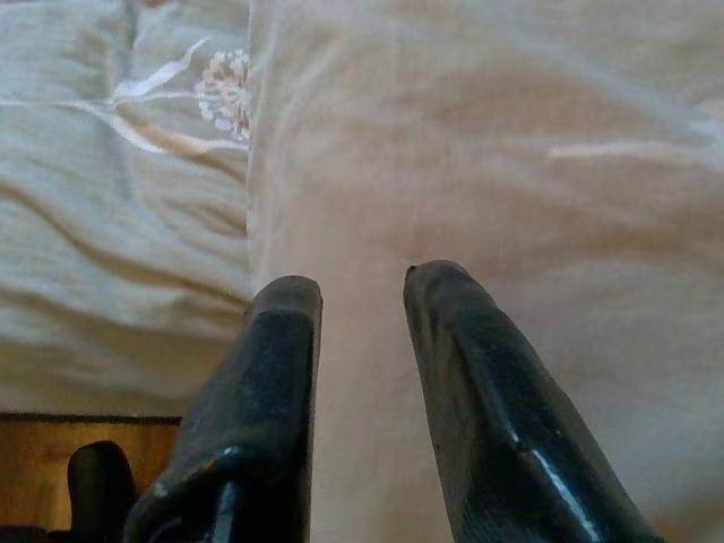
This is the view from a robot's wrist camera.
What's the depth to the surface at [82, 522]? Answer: Maybe 63.0 cm.
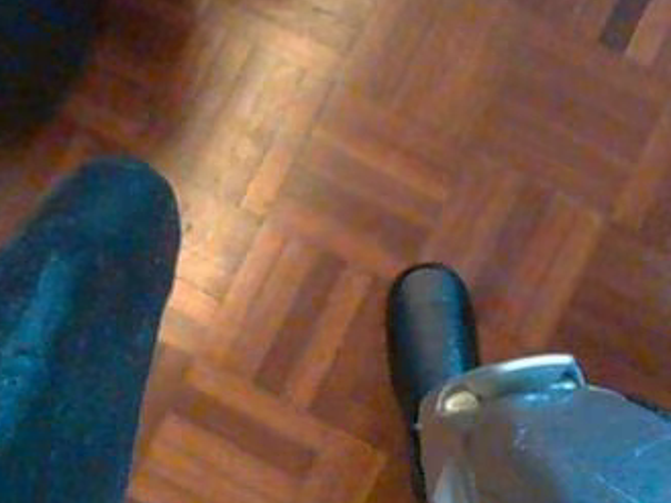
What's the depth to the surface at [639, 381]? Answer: Maybe 66.4 cm.
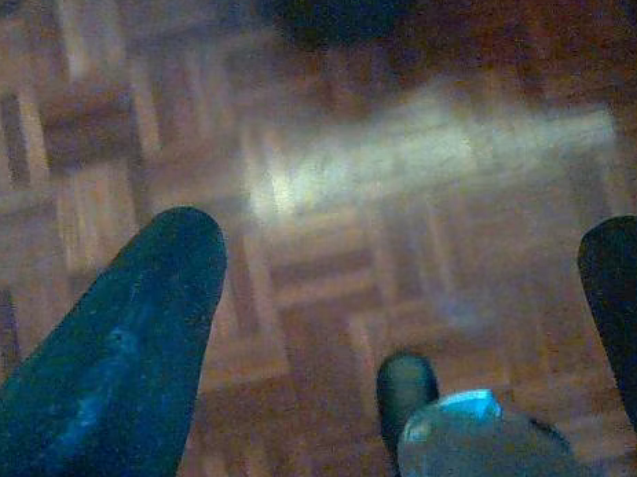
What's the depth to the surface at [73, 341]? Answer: Maybe 6.4 cm.
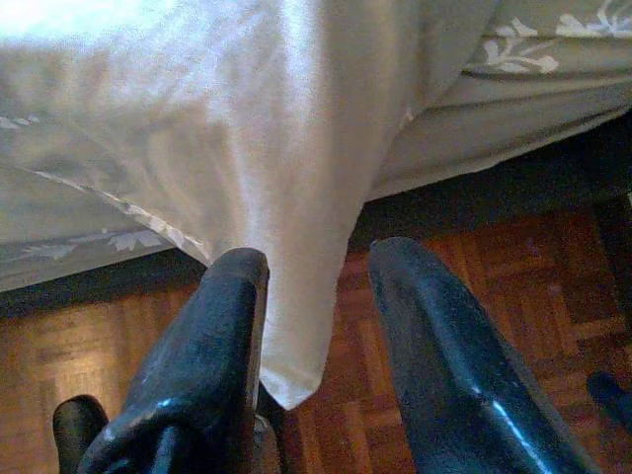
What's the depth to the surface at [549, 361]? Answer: Maybe 77.5 cm.
